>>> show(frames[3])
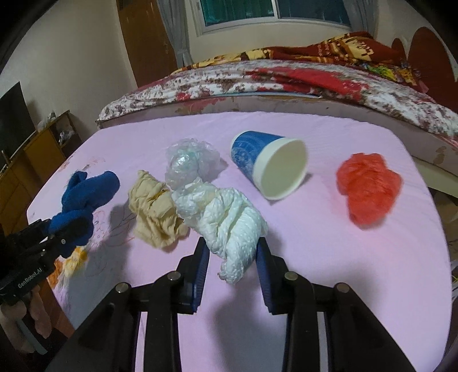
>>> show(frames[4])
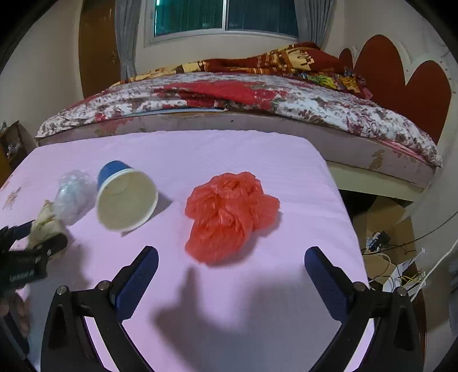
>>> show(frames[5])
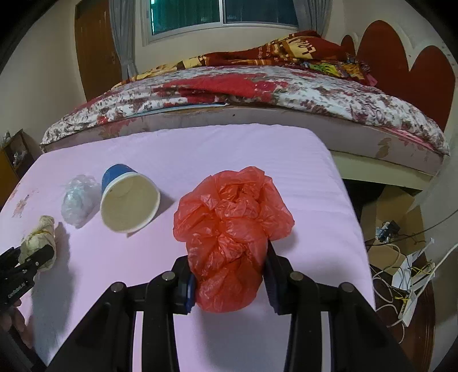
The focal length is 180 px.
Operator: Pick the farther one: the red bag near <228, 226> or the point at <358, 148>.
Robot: point at <358, 148>
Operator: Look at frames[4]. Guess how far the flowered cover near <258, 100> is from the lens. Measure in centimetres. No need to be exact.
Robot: 36
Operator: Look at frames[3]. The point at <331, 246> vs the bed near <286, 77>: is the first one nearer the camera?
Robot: yes
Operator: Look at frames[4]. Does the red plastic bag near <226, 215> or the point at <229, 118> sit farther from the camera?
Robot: point at <229, 118>
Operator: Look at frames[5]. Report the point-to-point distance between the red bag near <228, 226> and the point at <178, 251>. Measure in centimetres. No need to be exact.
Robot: 10
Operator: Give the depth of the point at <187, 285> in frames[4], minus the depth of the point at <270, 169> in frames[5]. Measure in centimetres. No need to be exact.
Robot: -11
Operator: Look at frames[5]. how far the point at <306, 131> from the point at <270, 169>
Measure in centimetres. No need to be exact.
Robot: 16
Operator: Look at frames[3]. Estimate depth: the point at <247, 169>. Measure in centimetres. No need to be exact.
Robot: 19
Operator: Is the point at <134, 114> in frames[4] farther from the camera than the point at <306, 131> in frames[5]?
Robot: yes
